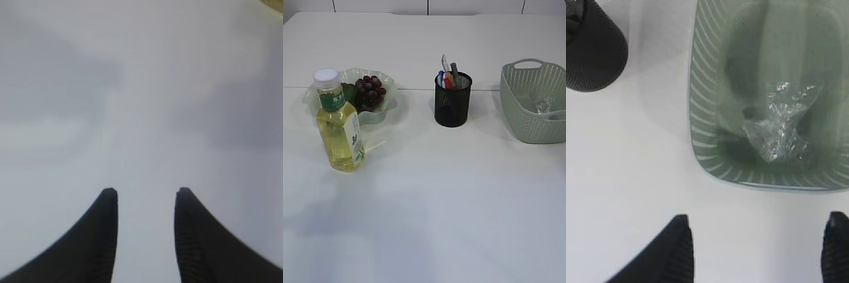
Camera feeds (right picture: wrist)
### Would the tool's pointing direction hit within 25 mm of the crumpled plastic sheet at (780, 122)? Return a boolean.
False

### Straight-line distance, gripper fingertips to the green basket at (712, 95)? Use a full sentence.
The separation between the fingertips and the green basket at (712, 95) measures 254 mm.

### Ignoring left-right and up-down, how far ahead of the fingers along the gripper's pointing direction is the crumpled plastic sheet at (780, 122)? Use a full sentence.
Along where the gripper points, the separation between its tips and the crumpled plastic sheet at (780, 122) is 221 mm.

